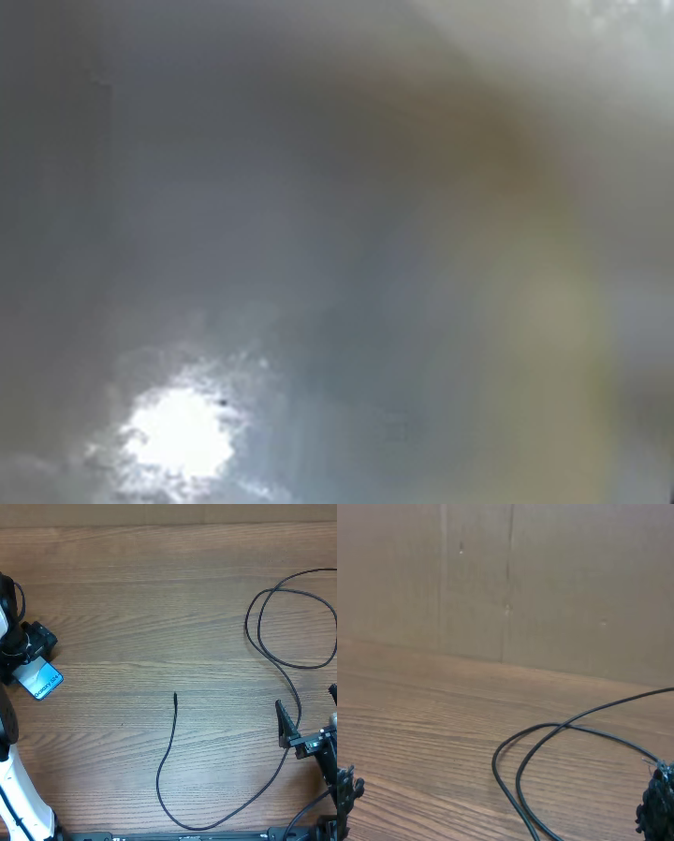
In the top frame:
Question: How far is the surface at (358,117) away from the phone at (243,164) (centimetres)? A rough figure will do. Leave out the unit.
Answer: 1

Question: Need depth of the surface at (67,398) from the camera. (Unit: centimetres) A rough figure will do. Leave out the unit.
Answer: 8

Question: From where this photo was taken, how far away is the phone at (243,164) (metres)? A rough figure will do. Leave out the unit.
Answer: 0.07

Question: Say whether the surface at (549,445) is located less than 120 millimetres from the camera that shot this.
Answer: yes

